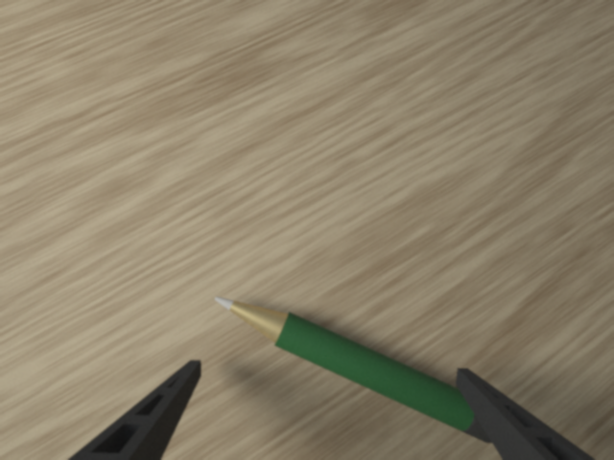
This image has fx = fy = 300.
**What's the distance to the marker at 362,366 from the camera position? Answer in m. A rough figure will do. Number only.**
0.12

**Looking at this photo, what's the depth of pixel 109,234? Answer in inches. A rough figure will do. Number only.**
6

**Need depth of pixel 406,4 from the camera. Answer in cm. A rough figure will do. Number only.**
18

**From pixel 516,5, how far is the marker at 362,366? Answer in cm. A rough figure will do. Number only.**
24

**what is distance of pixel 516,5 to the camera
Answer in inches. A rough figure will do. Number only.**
7

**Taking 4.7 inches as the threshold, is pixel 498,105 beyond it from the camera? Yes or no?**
Yes

